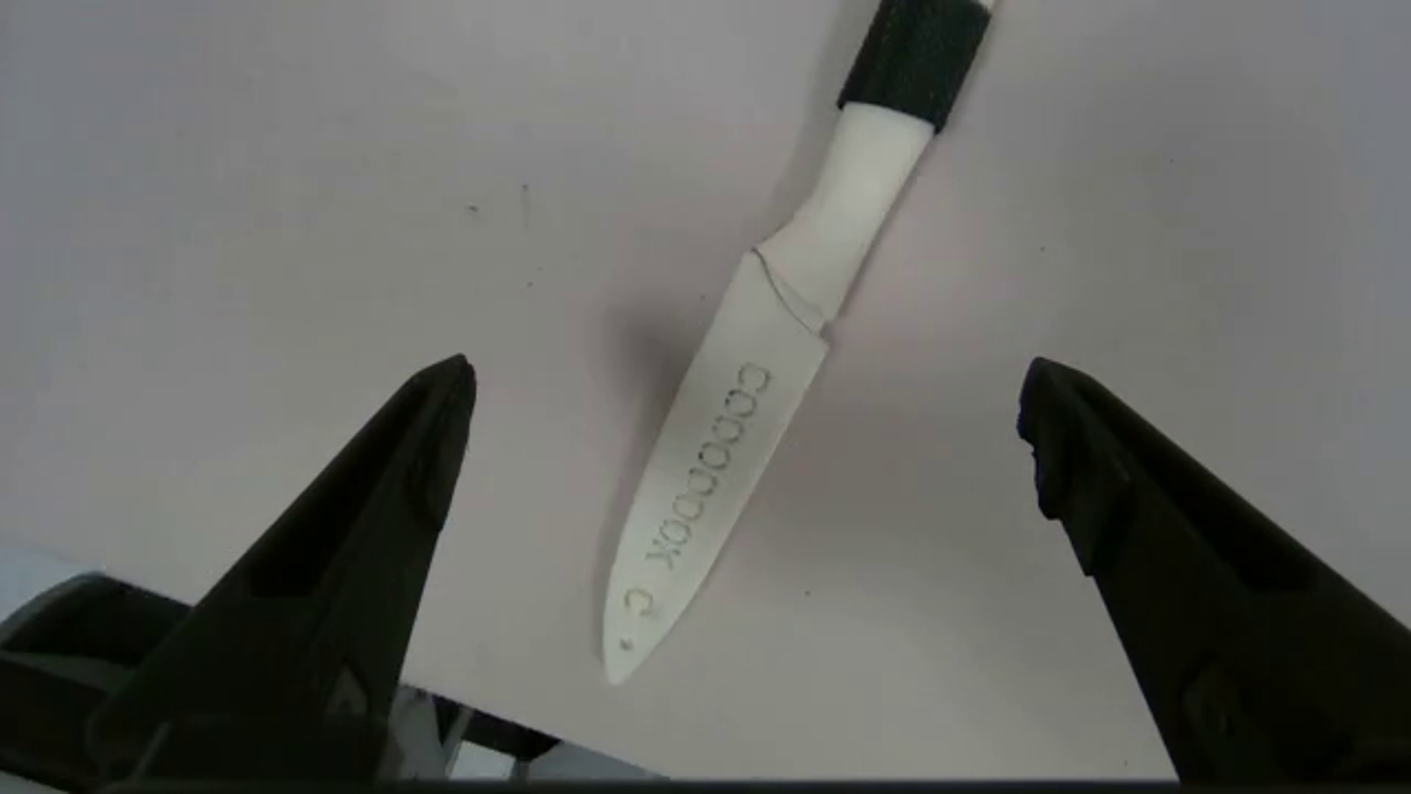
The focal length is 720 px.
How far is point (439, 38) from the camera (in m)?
0.147
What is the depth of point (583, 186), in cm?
15.3
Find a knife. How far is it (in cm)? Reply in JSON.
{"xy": [750, 420], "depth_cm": 15.4}
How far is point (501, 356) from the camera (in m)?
0.164
